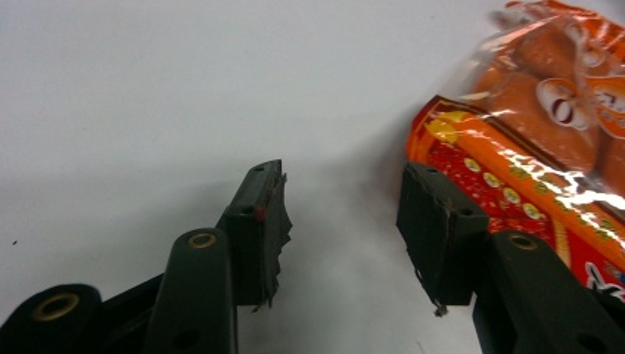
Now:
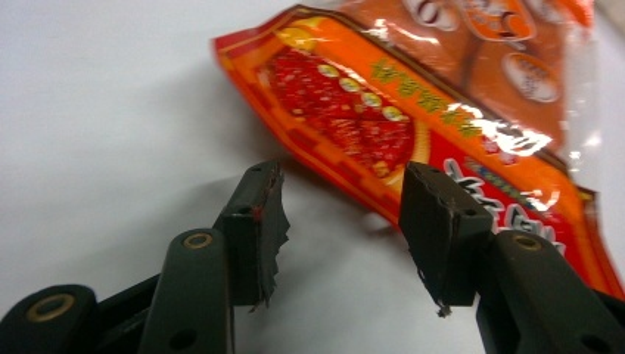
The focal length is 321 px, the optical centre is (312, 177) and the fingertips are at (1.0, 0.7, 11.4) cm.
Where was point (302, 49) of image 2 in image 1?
[448, 142]
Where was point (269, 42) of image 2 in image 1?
[424, 134]
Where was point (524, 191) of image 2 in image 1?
out of view
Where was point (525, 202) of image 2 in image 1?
out of view
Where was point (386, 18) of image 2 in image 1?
[523, 116]
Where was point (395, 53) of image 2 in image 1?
[533, 151]
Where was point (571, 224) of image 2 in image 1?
out of view
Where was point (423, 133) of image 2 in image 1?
[562, 233]
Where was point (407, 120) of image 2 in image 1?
[545, 218]
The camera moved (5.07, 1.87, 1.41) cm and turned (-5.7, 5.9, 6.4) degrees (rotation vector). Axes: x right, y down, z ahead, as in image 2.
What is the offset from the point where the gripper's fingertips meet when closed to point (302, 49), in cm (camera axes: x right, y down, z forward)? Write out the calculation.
Match in image 1: (448, 142)
Lens distortion: small
With the camera's turn undone = (448, 142) rotated by (5.7, -5.9, -6.4) degrees = (406, 98)
Parallax in x = 406 - 302 = 104 px
Pixels from centre = 406 - 312 = 94 px
Depth = (focal length * move right - pixels from centre * move ahead) / parallax = (321 * 5.07 - 94 * 1.41) / 104 = (1627.47 - 132.54) / 104 = 1494.93 / 104 = 14.4 cm
Right of the camera = (x - centre x) * depth / focal length = (302 - 312) * 14.4 / 321 = -0.4 cm
Down from the camera = (y - centre y) * depth / focal length = (49 - 177) * 14.4 / 321 = -5.7 cm
Offset = (right, down, depth) - fingertips = (-0.4, -5.7, 14.4) - (1.0, 0.7, 11.4) = (-1.4, -6.4, 3.0) cm
Between the fingers? no
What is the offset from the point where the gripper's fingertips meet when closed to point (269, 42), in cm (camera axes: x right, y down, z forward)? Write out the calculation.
Match in image 1: (424, 134)
Lens distortion: small
With the camera's turn undone = (424, 134) rotated by (5.7, -5.9, -6.4) degrees = (383, 92)
Parallax in x = 383 - 269 = 114 px
Pixels from centre = 383 - 312 = 71 px
Depth = (focal length * move right - pixels from centre * move ahead) / parallax = (321 * 5.07 - 71 * 1.41) / 114 = (1627.47 - 100.11) / 114 = 1527.36 / 114 = 13.4 cm
Right of the camera = (x - centre x) * depth / focal length = (269 - 312) * 13.4 / 321 = -1.8 cm
Down from the camera = (y - centre y) * depth / focal length = (42 - 177) * 13.4 / 321 = -5.6 cm
Offset = (right, down, depth) - fingertips = (-1.8, -5.6, 13.4) - (1.0, 0.7, 11.4) = (-2.8, -6.3, 2.0) cm
Between the fingers? no
